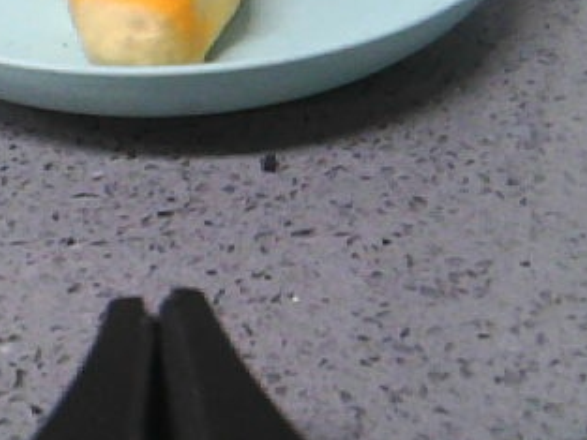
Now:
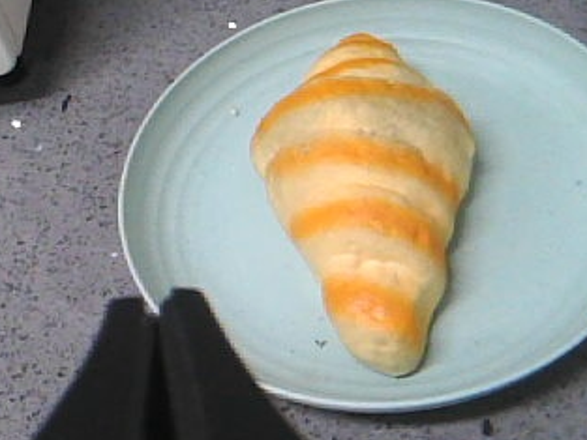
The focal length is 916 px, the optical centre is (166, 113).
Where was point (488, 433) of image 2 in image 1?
[271, 169]
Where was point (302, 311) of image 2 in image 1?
[40, 36]
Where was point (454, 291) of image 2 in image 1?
[252, 28]
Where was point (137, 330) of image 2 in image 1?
on the gripper
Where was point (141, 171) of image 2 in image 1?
out of view
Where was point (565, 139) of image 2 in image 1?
out of view
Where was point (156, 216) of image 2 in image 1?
out of view
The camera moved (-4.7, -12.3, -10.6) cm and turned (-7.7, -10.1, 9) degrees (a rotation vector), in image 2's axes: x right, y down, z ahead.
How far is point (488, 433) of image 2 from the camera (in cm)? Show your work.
Match in image 1: (271, 169)
Lens distortion: small
Corrected for the turn = (271, 169) rotated by (7.7, 10.1, -9) degrees = (438, 15)
Parallax in y = 15 - 433 = -418 px
Pixels from centre = 15 - 113 = -98 px
Depth = (focal length * move down - pixels from centre * move ahead) / parallax = (916 * (-12.3) - (-98) * (-10.6)) / (-418) = (-11266.8 - 1038.8) / (-418) = -12305.6 / (-418) = 29.4 cm
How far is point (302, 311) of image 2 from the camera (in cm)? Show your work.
Match in image 1: (40, 36)
Lens distortion: small
Corrected for the turn = (40, 36) rotated by (7.7, 10.1, -9) degrees = (181, -80)
Parallax in y = -80 - 311 = -391 px
Pixels from centre = -80 - 113 = -193 px
Depth = (focal length * move down - pixels from centre * move ahead) / parallax = (916 * (-12.3) - (-193) * (-10.6)) / (-391) = (-11266.8 - 2045.8) / (-391) = -13312.6 / (-391) = 34.0 cm
